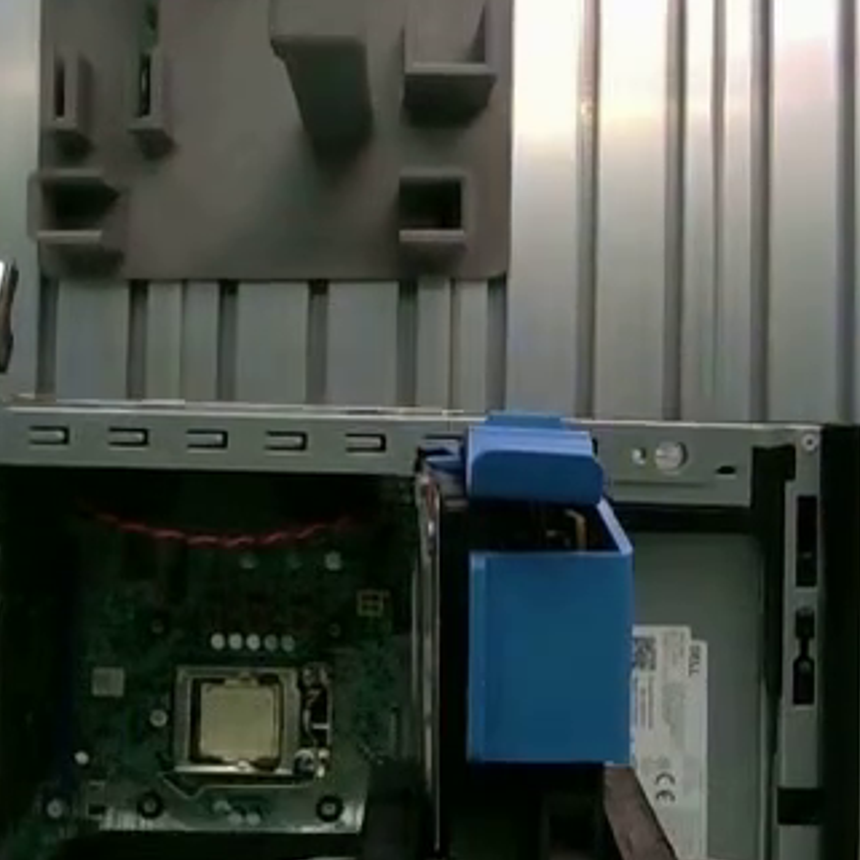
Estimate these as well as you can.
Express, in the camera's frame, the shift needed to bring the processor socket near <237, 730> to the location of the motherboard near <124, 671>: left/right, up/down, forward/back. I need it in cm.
left 4.8 cm, up 2.4 cm, forward 0.3 cm

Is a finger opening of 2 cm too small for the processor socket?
yep

